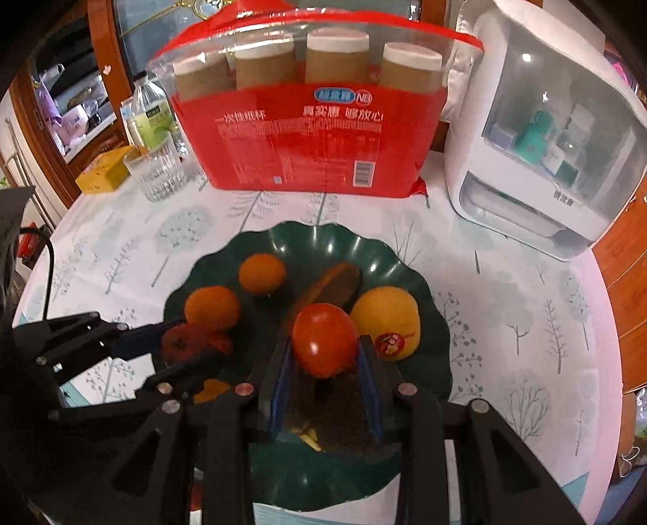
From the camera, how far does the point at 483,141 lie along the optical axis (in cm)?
17.5

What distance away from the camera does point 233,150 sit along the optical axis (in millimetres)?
233

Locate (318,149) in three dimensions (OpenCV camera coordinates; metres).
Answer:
(-0.006, -0.132, 0.229)

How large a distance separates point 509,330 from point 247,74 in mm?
352

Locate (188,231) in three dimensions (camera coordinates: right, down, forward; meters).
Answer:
(-0.166, -0.057, 0.266)

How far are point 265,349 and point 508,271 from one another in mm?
274

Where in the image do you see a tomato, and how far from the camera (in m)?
(326, 339), 0.107 m

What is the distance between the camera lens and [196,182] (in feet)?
1.04

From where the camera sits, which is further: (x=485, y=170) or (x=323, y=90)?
(x=485, y=170)

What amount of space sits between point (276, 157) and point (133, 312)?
233mm

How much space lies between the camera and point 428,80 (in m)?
0.15

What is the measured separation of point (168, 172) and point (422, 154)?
34.3 cm

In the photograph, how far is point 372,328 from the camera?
159 mm

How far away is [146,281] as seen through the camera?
0.23 m

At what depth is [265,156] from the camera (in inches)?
9.47

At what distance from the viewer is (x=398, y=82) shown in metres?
0.15

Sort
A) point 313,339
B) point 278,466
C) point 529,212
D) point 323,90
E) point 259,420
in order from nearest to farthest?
point 259,420 → point 313,339 → point 278,466 → point 323,90 → point 529,212

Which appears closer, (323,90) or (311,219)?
(323,90)
